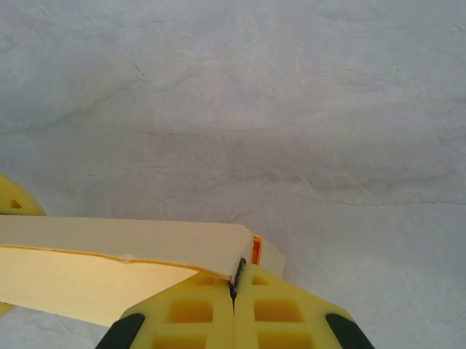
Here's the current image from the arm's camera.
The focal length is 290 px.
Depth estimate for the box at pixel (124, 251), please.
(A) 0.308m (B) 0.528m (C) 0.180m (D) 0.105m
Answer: D
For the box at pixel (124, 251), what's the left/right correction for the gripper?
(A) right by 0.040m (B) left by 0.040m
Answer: B
